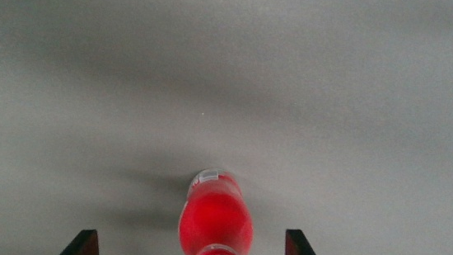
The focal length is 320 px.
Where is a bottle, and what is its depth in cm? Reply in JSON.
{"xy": [216, 231], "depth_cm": 18.6}
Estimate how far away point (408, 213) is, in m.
0.332
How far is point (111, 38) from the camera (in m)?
0.320
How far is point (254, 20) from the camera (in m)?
0.323
